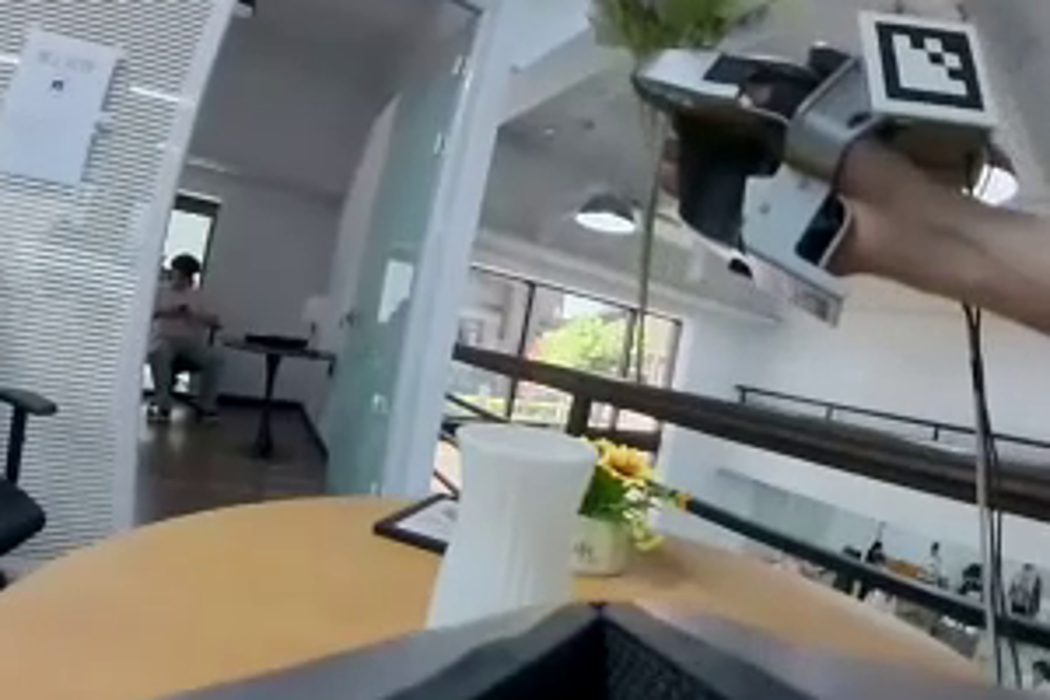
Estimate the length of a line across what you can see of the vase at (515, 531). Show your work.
Real size ≈ 6.3 cm
Edges: (455, 521), (573, 541)
Apparent size = √((573 - 455)² + (541 - 521)²) = 120 px
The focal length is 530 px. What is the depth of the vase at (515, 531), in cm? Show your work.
Distance from the camera = focal length · real size / apparent size = 530 · 6.3 / 120 = 27.8 cm
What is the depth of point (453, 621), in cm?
26.0
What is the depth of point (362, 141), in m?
3.804
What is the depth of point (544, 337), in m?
5.323
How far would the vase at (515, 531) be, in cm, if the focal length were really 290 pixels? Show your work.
Distance from the camera = focal length · real size / apparent size = 290 · 6.3 / 120 = 15.2 cm
